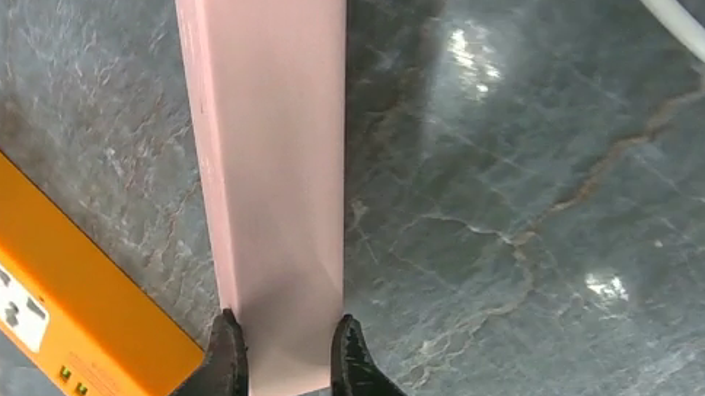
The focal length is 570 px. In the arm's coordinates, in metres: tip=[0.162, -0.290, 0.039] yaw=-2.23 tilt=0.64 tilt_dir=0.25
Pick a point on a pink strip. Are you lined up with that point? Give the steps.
Pink strip: at (267, 130)
Spot straight below the gripper: (297, 333)
Error right in the picture ≈ 0.000 m
Error up in the picture ≈ 0.056 m
Picture right, in the arm's axes = (cos(yaw), sin(yaw)) = (cos(-2.23), sin(-2.23)) = (-0.612, -0.790)
Picture up, in the arm's axes = (-sin(yaw), cos(yaw)) = (0.790, -0.612)
Move = error right × picture right + error up × picture up = 0.000 × (-0.612, -0.790) + 0.056 × (0.790, -0.612) = (0.044, -0.034) m
New position = tip + move = (0.162, -0.290) + (0.044, -0.034) = (0.206, -0.324) m
Distance to move = √(0.044² + (-0.034)²) = 0.056 m
Lined up (within 0.02 m)? 0.056 ≥ 0.02, so no
